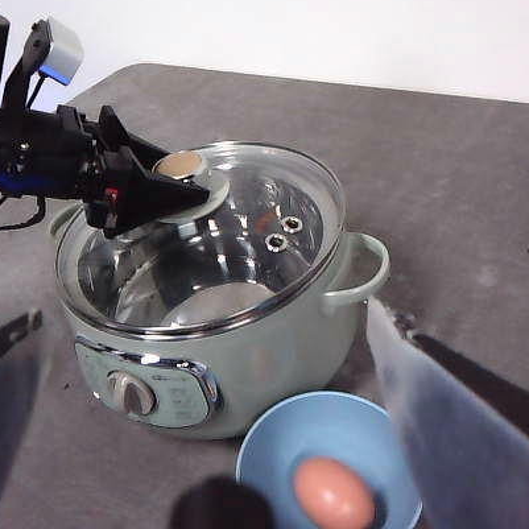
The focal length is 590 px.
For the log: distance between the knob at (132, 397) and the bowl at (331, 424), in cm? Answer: 14.4 centimeters.
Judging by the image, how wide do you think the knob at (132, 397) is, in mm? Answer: 31 millimeters.
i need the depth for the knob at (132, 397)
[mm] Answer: 422 millimeters.
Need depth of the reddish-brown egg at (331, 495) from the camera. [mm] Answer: 389 millimeters.
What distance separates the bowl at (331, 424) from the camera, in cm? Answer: 43.0 centimeters.
